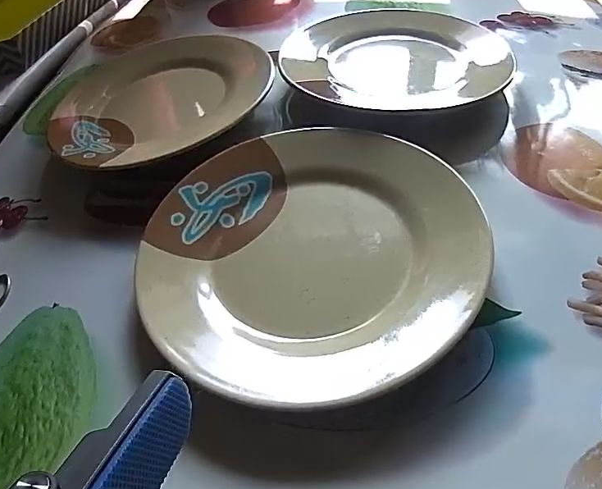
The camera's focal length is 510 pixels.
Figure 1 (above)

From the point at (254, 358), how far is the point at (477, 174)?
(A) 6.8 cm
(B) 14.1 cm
(B) 14.1 cm

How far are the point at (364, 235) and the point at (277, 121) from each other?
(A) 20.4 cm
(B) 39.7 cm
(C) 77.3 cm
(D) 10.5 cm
(D) 10.5 cm

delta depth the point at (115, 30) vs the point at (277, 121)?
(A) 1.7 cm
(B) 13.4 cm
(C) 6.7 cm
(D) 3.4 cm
(B) 13.4 cm

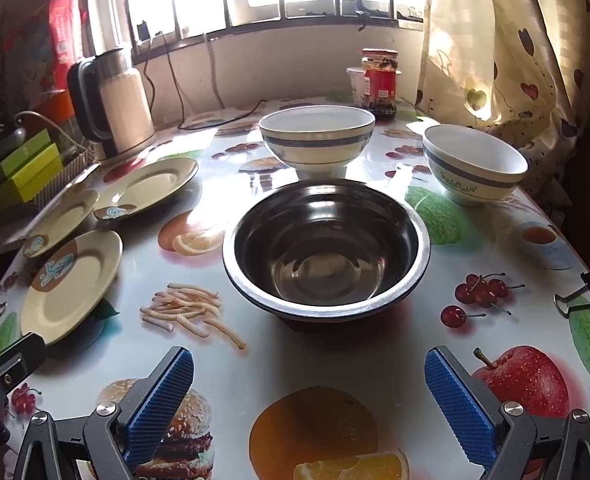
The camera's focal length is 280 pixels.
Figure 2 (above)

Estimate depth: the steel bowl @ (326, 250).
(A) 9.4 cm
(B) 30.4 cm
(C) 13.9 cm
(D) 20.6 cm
(D) 20.6 cm

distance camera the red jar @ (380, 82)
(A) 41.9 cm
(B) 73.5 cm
(A) 41.9 cm

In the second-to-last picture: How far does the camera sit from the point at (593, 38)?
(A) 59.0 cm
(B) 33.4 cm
(B) 33.4 cm

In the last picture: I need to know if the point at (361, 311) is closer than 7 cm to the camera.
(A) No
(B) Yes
(A) No

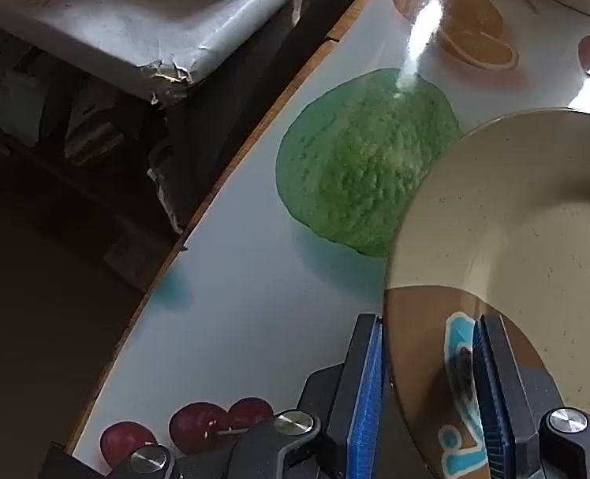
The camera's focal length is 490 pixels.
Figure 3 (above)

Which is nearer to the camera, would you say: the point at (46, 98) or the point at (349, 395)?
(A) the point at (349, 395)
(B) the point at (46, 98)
(A) the point at (349, 395)

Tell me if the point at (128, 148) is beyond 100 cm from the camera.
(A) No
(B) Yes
(A) No

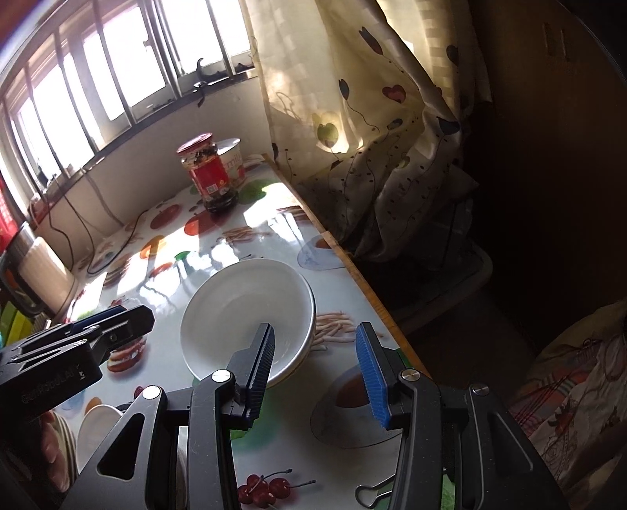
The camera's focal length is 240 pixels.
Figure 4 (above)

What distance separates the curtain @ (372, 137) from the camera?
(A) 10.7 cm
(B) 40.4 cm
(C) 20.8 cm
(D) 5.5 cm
(B) 40.4 cm

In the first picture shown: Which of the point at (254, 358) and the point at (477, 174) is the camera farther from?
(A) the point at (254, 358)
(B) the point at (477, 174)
(B) the point at (477, 174)

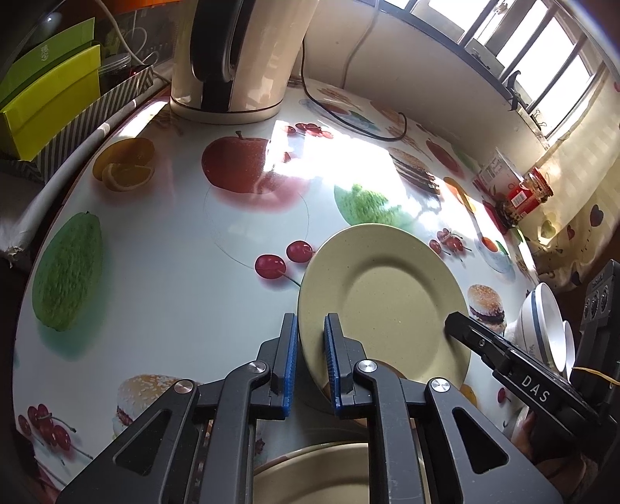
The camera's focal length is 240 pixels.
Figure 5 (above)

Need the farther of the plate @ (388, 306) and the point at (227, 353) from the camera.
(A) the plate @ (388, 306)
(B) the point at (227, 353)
(A) the plate @ (388, 306)

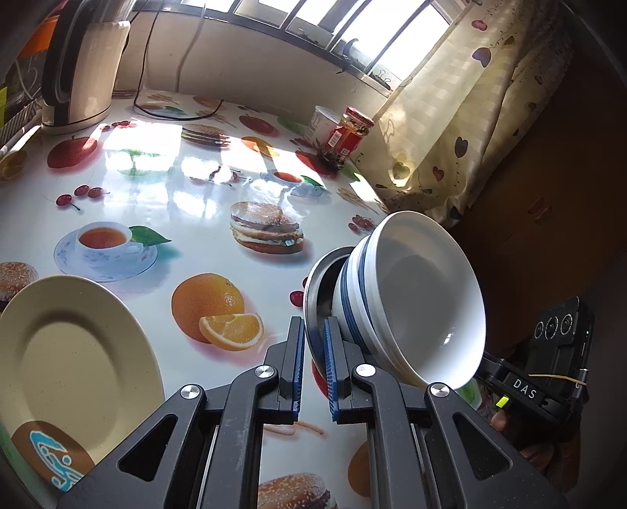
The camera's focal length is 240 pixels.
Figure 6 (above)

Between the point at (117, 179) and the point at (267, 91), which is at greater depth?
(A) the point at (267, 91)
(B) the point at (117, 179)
(A) the point at (267, 91)

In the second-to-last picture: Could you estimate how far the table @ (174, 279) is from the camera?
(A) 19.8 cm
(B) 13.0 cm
(B) 13.0 cm

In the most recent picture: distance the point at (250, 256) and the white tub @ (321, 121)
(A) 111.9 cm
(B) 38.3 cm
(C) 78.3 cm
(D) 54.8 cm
(B) 38.3 cm

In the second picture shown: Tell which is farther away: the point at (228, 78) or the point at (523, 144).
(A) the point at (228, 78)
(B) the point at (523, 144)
(A) the point at (228, 78)

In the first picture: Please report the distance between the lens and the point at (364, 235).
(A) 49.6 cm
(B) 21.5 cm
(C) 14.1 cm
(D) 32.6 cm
(B) 21.5 cm

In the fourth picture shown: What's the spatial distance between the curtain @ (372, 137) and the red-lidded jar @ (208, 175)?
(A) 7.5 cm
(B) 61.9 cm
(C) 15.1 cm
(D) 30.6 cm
(D) 30.6 cm

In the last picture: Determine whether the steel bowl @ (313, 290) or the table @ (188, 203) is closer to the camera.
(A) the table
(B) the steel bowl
(B) the steel bowl

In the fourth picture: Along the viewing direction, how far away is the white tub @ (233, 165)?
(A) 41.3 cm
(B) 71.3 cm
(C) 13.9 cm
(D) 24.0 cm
(A) 41.3 cm

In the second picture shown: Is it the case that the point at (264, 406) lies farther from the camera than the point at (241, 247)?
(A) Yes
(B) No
(B) No

